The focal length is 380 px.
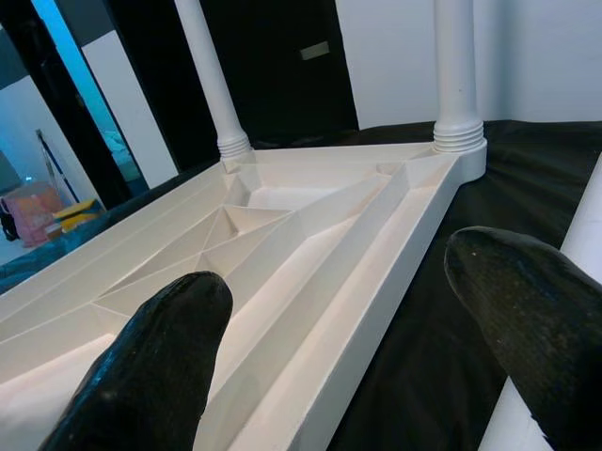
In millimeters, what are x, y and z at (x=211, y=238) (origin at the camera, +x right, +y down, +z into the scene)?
(-103, 19, 429)

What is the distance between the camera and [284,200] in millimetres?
498

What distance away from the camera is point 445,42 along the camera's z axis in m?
0.358

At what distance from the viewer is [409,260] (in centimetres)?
28.0

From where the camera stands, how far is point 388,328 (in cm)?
25.9

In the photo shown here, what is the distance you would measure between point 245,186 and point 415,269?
328 mm

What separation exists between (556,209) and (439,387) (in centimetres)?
20.3

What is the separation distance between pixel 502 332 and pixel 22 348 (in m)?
0.354

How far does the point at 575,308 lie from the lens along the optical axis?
0.206 ft

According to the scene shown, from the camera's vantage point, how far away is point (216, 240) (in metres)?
0.431

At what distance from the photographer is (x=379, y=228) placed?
1.138 feet

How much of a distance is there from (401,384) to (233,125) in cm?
43.6

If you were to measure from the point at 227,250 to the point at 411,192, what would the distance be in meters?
0.202

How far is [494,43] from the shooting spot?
51.2cm

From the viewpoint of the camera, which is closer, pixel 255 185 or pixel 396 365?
pixel 396 365

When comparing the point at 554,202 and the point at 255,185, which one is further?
the point at 255,185

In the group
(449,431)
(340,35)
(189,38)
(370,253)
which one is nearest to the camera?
(449,431)

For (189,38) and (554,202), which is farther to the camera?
(189,38)

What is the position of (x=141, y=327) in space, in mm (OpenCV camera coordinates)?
(-30, 20, 71)

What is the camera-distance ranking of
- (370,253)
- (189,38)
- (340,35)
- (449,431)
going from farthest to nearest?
1. (340,35)
2. (189,38)
3. (370,253)
4. (449,431)

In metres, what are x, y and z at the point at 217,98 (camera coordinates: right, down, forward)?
(-0.120, -0.175, 0.540)

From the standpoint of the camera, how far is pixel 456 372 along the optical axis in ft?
0.720

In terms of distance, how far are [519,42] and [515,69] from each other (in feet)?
0.108
